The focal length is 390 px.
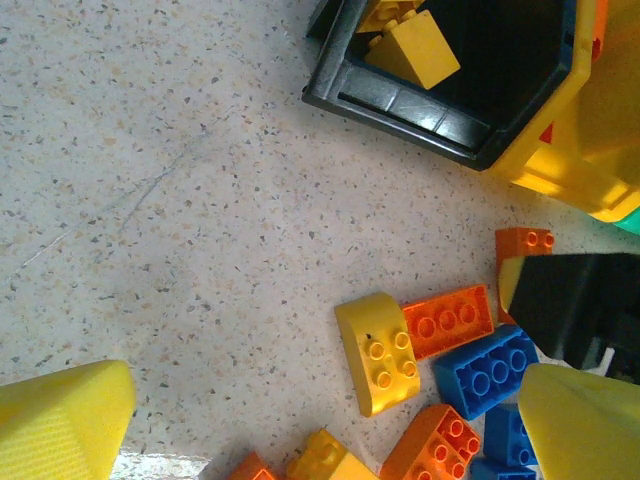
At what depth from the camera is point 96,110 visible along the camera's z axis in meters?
0.18

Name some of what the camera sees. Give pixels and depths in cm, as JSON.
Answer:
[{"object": "yellow curved brick", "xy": [383, 351], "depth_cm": 20.1}]

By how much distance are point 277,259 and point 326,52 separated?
0.10 meters

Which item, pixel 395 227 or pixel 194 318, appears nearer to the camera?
pixel 194 318

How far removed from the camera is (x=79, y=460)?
7.5cm

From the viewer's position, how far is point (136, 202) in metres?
0.18

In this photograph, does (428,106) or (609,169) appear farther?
(609,169)

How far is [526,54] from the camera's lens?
0.698 feet

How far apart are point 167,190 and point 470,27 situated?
22.9 centimetres

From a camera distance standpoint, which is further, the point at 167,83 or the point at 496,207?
the point at 496,207

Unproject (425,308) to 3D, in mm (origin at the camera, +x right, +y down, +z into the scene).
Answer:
(63, 41, 231)

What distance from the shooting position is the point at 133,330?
0.18 m

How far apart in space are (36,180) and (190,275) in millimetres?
78

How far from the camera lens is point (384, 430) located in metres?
0.22

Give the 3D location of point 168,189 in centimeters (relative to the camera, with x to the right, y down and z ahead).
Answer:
(-7.4, -2.5, 19.1)

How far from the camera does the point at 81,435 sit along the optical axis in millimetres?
76

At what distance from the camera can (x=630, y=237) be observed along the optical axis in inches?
12.87

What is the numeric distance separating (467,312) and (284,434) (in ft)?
0.43
